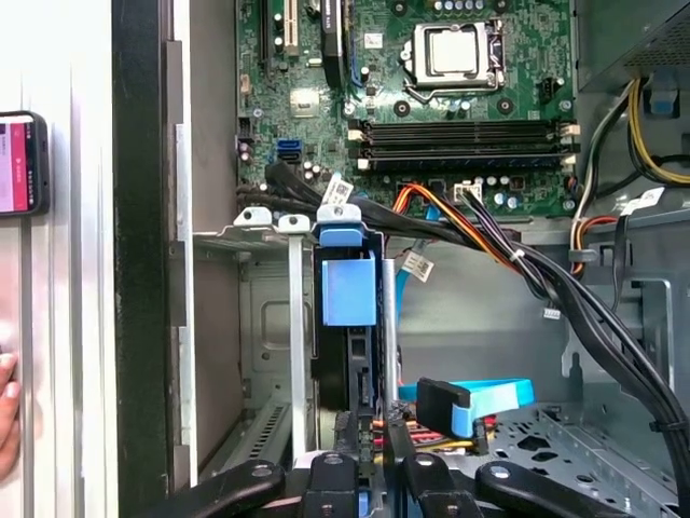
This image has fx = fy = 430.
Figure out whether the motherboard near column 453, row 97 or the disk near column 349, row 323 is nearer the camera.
disk
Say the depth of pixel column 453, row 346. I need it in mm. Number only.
324
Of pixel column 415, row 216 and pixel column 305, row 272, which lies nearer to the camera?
pixel column 305, row 272
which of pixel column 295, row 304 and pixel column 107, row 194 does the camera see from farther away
pixel column 107, row 194
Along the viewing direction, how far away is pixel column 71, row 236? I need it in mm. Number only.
332
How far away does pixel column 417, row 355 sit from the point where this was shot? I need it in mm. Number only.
325
